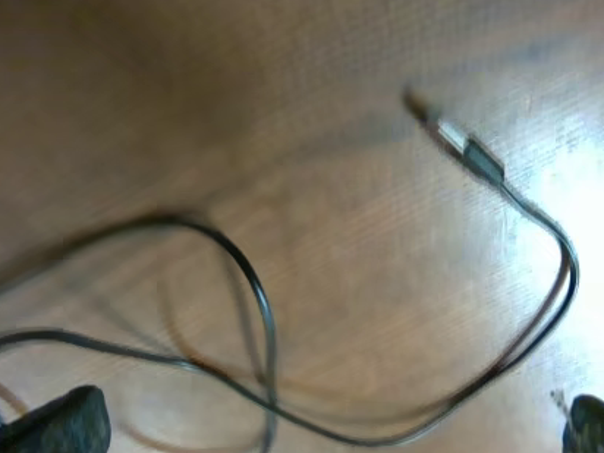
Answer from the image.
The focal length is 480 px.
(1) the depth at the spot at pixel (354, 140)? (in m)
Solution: about 0.157 m
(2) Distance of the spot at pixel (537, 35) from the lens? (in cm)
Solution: about 14.4 cm
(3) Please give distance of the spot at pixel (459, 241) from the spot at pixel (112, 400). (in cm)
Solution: about 15.5 cm
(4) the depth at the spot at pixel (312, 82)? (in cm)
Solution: about 14.9 cm
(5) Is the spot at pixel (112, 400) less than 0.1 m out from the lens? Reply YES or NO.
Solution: NO
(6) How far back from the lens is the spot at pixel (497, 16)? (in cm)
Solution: about 14.2 cm
